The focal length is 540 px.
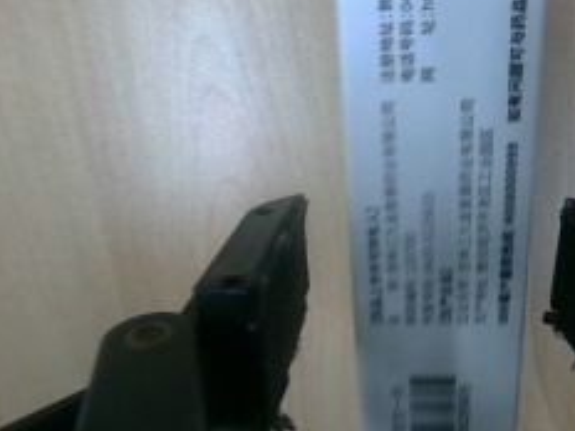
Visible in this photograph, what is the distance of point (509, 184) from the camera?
0.07 meters

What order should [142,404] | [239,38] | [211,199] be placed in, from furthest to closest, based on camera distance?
[211,199] > [239,38] > [142,404]

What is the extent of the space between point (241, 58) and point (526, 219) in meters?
0.12

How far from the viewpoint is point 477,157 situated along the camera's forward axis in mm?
75

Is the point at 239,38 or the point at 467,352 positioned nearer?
the point at 467,352

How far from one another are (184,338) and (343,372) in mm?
147

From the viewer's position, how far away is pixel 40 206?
20.0 centimetres

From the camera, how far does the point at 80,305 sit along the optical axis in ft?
0.70

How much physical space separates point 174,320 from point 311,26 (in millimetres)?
115

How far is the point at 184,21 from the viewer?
168mm

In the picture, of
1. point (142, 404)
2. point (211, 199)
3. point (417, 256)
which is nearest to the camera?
point (142, 404)

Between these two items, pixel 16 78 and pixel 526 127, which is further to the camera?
pixel 16 78

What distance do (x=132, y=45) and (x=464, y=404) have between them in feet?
0.47

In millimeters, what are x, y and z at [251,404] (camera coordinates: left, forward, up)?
(5, 77, -26)

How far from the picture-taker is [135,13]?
0.17m

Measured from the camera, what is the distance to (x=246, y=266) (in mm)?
79

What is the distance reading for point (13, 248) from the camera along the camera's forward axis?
8.19 inches

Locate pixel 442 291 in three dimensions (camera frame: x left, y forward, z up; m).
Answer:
(-0.025, 0.084, -0.012)

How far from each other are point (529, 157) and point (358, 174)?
0.082 feet

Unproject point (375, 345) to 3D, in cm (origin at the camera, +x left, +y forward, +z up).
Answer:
(-1.5, 9.0, -2.2)

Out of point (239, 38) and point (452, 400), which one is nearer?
point (452, 400)

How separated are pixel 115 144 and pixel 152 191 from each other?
1.9 cm

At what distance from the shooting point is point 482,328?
8.5cm
